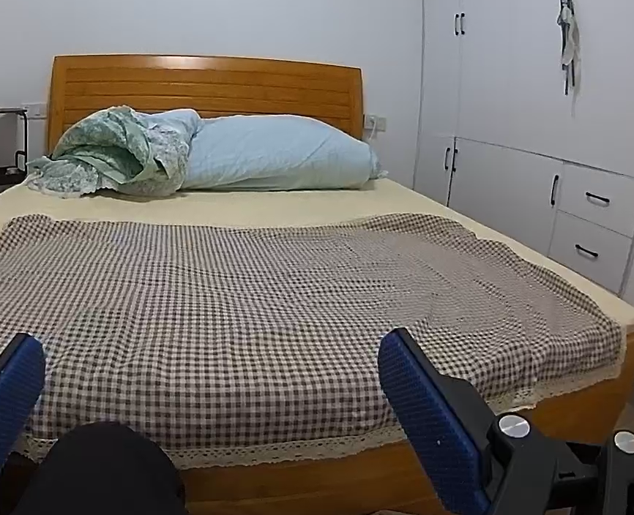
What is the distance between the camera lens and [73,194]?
1.370m

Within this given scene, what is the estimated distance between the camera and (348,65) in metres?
2.456

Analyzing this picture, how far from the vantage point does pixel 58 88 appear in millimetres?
1908

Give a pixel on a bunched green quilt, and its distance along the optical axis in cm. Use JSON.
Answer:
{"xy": [107, 151], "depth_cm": 140.3}

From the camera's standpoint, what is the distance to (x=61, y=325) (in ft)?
1.928

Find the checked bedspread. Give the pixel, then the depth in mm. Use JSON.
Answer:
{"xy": [231, 290], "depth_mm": 820}

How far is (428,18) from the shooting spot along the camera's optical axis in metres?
2.437

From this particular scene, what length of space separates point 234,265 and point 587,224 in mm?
1342

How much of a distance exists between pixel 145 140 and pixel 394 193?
1.057 metres

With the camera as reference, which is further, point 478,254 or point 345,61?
point 345,61

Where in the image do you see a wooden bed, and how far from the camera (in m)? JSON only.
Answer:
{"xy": [217, 473], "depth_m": 0.537}

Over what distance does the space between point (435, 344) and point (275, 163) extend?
1232mm

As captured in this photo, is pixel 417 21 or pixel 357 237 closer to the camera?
pixel 357 237

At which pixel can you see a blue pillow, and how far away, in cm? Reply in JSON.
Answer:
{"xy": [282, 159], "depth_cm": 177.1}

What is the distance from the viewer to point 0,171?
1.832 metres

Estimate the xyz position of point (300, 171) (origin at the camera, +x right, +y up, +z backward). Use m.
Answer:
(-0.063, 0.344, -1.798)

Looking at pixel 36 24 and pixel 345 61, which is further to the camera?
pixel 345 61

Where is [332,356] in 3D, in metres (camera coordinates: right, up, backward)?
(0.025, -0.140, -0.635)

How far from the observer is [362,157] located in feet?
6.172

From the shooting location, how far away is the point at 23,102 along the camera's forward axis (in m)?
1.913

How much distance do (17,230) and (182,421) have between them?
2.205ft
